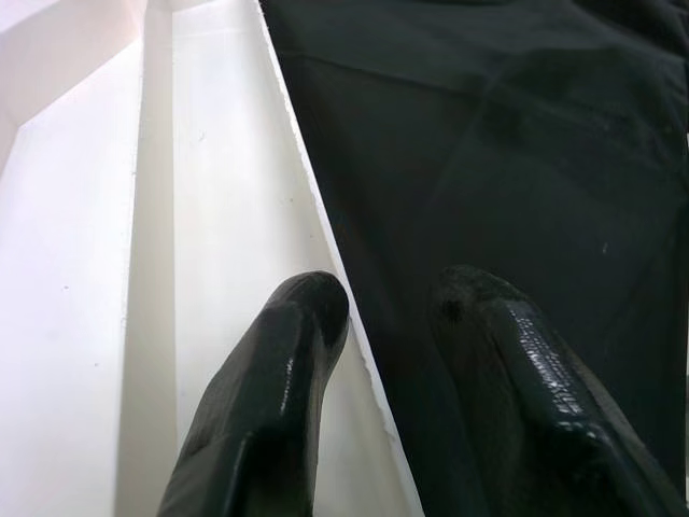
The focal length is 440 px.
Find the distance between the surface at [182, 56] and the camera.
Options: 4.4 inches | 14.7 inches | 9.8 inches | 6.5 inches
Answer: 9.8 inches
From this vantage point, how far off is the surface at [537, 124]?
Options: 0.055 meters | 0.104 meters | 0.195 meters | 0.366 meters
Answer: 0.195 meters
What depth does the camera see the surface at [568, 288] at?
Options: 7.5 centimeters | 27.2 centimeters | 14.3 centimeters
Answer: 14.3 centimeters
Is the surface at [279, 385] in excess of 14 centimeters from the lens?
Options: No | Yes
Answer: No
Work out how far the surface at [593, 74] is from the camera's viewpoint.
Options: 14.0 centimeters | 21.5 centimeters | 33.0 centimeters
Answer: 21.5 centimeters
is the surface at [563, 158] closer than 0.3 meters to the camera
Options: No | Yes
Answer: Yes
